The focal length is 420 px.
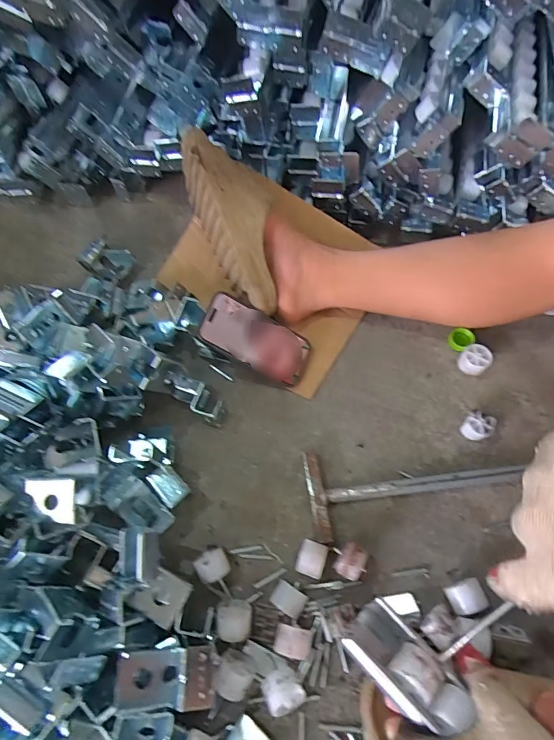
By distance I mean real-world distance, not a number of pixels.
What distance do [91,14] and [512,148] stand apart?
0.562 m

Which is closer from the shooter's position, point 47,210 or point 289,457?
point 289,457

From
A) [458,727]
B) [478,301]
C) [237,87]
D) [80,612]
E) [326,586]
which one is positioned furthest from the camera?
[237,87]

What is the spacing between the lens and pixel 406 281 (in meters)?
0.542

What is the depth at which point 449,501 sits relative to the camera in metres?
0.494

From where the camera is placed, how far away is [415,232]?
637mm

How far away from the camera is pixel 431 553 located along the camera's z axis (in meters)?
0.470

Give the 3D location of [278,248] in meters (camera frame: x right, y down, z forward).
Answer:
(0.001, -0.162, 0.564)

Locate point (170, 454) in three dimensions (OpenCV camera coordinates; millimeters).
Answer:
(-135, 108, 538)

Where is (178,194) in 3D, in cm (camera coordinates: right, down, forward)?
(-17.3, -30.8, 74.3)

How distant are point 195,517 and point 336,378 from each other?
25.0 cm

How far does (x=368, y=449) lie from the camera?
20.73 inches

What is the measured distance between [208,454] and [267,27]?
1.884 ft

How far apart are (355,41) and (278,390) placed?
470 mm

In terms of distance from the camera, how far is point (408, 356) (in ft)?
1.916

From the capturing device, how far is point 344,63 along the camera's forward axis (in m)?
0.580

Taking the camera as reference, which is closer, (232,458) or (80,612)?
(80,612)

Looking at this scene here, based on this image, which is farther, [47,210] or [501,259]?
[47,210]

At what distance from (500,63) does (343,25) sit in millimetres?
208

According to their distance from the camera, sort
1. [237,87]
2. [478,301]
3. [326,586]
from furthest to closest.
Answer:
[237,87] > [478,301] > [326,586]

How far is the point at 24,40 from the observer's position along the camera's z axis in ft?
2.155

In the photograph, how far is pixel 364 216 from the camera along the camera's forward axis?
2.093ft

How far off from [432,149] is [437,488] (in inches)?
16.60
